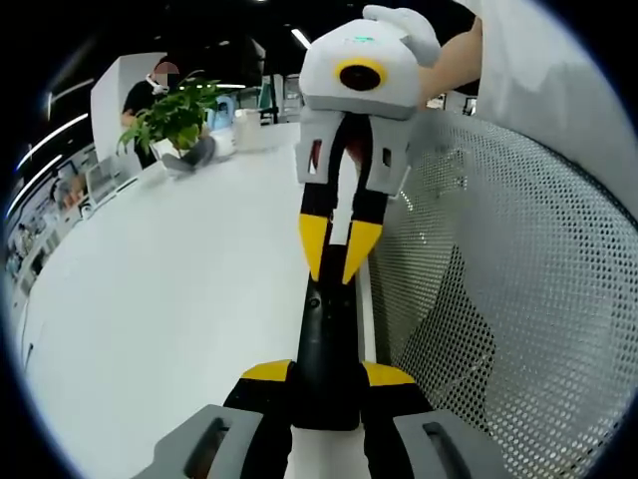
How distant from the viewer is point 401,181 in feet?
0.445

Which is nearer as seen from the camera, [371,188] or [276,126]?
[371,188]

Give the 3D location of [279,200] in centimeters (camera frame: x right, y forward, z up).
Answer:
(-7.5, 29.8, 8.3)

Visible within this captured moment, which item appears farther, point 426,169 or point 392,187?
point 426,169

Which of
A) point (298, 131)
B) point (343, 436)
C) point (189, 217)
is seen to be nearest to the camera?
point (343, 436)

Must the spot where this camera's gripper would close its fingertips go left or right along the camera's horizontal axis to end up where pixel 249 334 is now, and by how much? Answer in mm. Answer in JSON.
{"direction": "left", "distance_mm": 57}

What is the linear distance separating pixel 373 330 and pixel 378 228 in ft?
0.237

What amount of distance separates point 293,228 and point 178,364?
18.7 cm

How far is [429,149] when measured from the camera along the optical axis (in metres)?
0.187

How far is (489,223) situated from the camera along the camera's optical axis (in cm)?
12.5

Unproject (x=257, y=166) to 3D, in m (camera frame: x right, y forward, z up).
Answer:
(-0.169, 0.438, 0.210)

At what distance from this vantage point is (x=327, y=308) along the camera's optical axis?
14.3 cm

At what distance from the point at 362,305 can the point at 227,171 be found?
0.450m

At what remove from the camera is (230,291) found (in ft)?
0.561

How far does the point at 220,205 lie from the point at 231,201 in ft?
0.063

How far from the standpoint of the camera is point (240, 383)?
0.078m

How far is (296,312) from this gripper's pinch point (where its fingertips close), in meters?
0.041

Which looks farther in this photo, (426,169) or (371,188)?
(426,169)

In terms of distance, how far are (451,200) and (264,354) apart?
19.7cm

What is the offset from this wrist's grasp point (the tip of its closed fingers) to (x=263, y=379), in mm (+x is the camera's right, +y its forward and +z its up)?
(-28, -41, -7)

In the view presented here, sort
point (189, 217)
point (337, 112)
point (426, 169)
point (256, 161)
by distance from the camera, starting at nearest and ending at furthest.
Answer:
point (337, 112) → point (426, 169) → point (189, 217) → point (256, 161)

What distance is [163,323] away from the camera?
139mm

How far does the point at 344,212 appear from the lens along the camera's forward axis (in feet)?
0.883

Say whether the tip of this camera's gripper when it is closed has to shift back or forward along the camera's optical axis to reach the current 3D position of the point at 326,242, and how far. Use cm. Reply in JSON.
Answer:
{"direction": "forward", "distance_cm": 2.6}

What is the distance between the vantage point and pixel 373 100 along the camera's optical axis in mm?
108

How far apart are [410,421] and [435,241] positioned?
0.153m

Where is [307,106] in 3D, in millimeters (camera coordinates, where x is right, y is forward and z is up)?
(-17, 125, 110)
